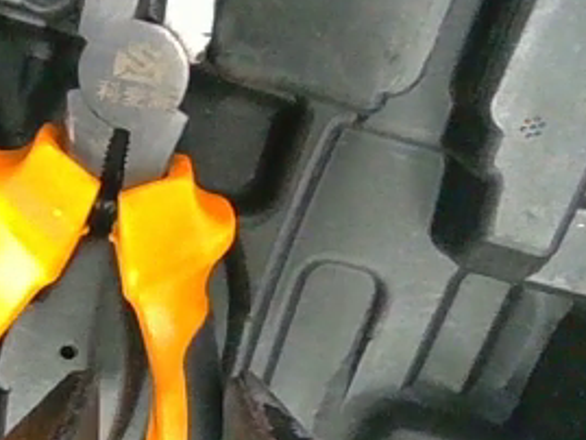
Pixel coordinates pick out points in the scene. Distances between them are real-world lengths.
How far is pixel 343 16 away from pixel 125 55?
1.23 inches

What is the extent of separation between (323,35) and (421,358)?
69mm

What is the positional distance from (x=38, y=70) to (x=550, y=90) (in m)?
0.076

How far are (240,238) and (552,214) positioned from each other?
5.0 cm

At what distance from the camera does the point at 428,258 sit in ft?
0.523

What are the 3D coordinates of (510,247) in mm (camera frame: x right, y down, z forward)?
(33, 5, 140)

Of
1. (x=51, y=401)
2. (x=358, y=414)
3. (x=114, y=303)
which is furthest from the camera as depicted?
(x=358, y=414)

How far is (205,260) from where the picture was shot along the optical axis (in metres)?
0.129

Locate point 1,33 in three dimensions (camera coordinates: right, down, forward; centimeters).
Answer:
(-4.4, -2.8, 12.7)

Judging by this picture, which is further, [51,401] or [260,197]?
[260,197]

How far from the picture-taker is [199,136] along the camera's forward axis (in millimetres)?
147

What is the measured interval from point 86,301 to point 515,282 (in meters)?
0.072

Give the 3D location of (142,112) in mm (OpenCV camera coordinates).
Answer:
(-22, -15, 121)

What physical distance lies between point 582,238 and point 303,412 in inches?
2.37

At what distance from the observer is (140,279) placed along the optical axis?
0.416ft

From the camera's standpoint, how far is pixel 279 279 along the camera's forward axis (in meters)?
0.157

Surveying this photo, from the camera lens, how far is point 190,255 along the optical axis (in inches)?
5.01

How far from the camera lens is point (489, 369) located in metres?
0.167

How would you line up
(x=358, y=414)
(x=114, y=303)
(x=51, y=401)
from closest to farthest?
(x=51, y=401) < (x=114, y=303) < (x=358, y=414)

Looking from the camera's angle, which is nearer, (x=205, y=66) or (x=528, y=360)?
(x=205, y=66)

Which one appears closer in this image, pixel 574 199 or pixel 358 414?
pixel 574 199

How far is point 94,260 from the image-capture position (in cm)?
14.0

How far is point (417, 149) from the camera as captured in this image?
0.498 feet
